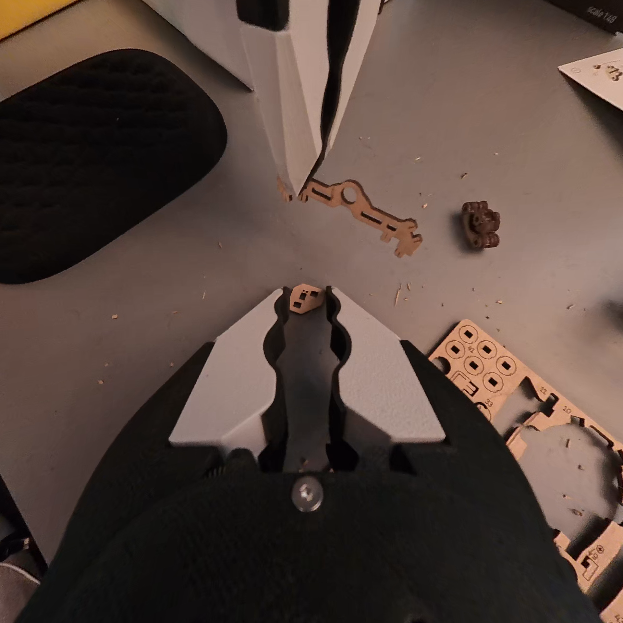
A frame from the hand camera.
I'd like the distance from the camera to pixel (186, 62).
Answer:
212 mm
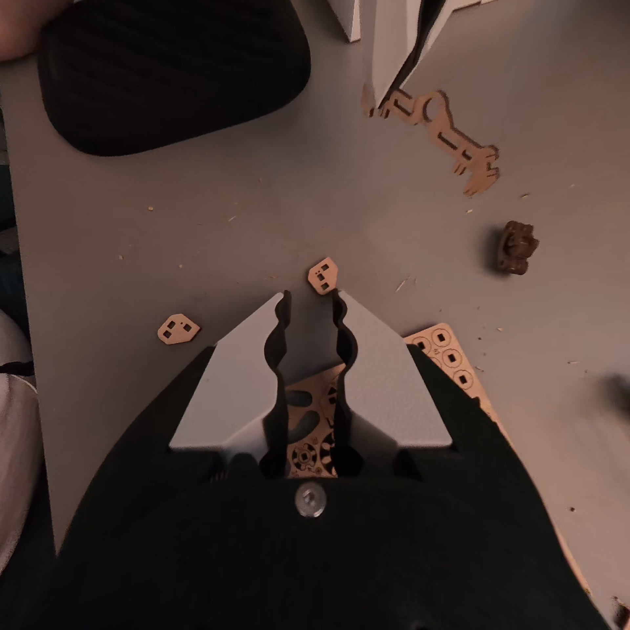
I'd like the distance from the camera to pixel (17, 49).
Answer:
191 mm
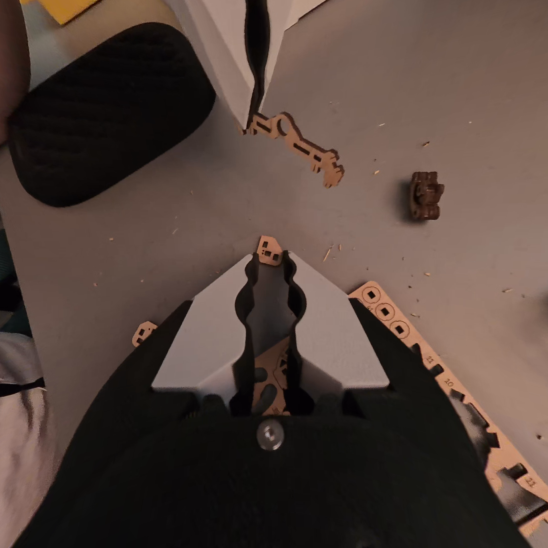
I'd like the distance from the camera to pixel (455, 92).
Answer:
163 mm
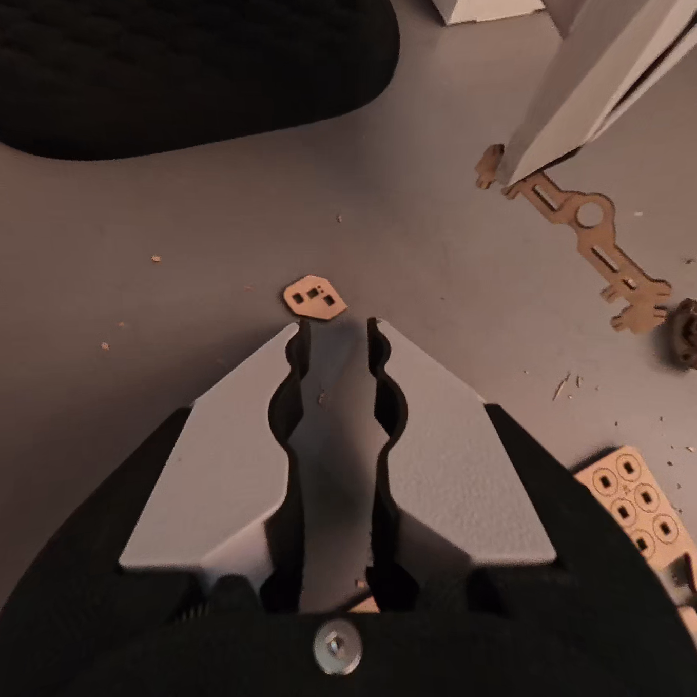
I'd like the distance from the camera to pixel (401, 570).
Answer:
136 mm
